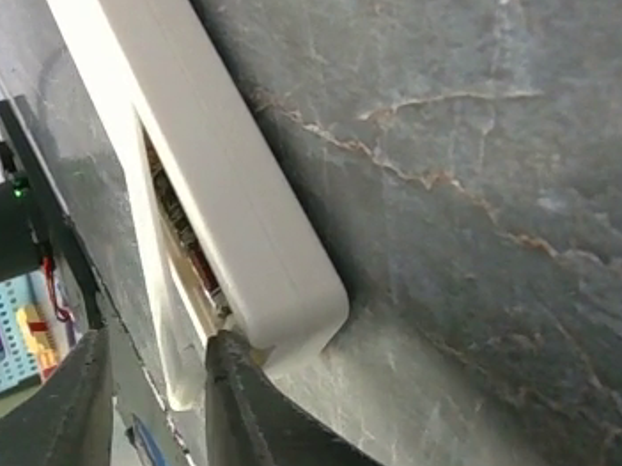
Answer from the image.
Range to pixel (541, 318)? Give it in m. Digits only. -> 0.098
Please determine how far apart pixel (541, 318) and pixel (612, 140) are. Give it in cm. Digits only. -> 2.6
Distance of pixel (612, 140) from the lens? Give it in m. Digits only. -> 0.081
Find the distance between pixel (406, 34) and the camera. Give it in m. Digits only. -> 0.102
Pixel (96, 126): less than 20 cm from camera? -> No
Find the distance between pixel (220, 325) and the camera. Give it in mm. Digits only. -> 142
